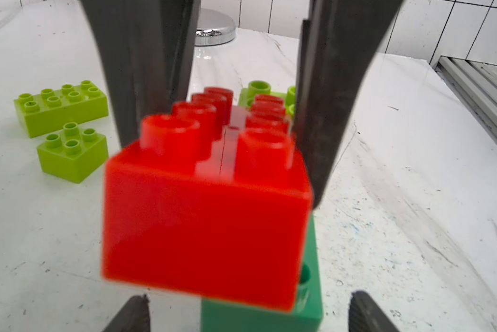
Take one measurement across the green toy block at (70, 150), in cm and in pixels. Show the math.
Physical span ≈ 3.5 cm
Edge pixels: (56, 133), (90, 173)
Apparent span = √((90 - 56)² + (173 - 133)²) = 52 px
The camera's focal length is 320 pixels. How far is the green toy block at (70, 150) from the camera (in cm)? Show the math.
Depth = focal length · physical span / apparent span = 320 · 3.5 / 52 = 21.5 cm
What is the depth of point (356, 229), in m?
0.205
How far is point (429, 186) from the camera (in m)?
0.252
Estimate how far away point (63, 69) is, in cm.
34.1
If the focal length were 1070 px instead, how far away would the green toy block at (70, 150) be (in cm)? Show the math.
Depth = focal length · physical span / apparent span = 1070 · 3.5 / 52 = 72.0 cm
